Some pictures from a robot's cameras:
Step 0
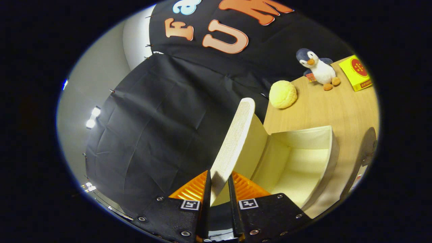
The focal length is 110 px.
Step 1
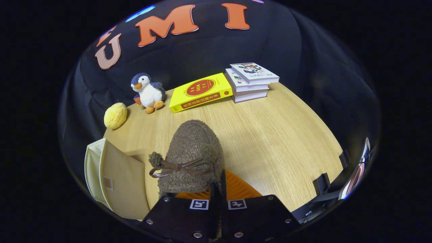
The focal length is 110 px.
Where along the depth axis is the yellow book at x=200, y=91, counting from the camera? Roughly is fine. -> It's 17 inches away.
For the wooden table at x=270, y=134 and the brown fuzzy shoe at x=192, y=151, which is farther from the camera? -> That's the wooden table.
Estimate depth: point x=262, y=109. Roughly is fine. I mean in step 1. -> Depth: 15 inches.
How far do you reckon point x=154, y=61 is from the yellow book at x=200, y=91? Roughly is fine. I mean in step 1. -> 17 inches
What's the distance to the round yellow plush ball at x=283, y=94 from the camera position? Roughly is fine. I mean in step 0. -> Its depth is about 18 inches.
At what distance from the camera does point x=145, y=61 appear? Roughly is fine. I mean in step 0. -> Around 31 inches.
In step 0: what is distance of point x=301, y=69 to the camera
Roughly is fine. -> I'd estimate 19 inches.
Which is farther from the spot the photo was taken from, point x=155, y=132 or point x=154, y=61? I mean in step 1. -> Point x=154, y=61, by depth.
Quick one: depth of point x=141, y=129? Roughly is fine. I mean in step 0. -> Roughly 27 inches from the viewpoint.
